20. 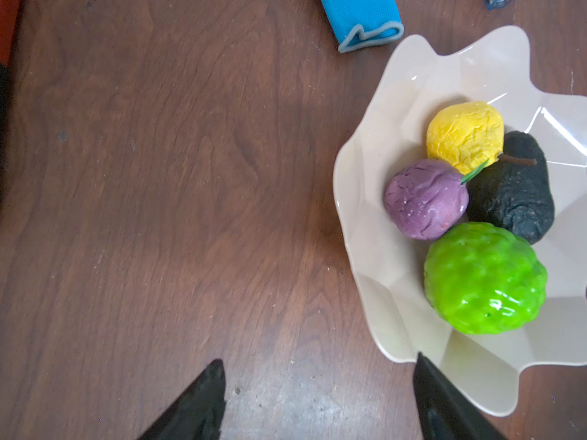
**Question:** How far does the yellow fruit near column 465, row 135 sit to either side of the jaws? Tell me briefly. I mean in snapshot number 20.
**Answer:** Estimate: 4.3 in right.

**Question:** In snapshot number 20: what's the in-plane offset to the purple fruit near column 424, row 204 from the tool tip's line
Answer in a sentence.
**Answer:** Move 2.9 in right and 0.9 in up.

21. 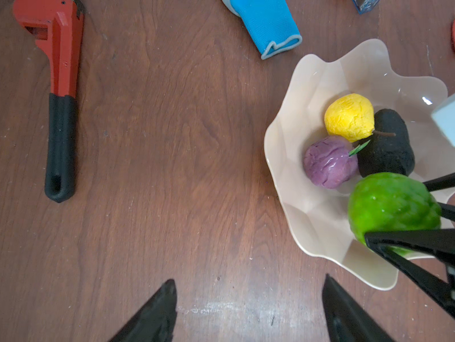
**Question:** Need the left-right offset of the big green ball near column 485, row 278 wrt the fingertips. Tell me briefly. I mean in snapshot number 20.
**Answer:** Roughly 4.3 in right.

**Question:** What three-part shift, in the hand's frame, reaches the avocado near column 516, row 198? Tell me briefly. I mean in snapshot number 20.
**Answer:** 6.1 in right, 0.7 in up and 4.7 in forward.

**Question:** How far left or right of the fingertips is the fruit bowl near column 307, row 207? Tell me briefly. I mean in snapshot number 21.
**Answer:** About 2.7 in right.

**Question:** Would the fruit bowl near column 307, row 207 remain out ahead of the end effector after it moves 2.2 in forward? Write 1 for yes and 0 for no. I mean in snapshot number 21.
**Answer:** 1

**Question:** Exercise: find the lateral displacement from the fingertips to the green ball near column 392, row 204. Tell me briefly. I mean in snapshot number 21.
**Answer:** 5.2 in right or so.

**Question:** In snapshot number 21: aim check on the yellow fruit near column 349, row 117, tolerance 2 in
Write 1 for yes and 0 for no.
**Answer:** 0

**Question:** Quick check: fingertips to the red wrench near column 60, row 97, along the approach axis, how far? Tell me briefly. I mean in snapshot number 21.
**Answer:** The red wrench near column 60, row 97: 6.6 in.

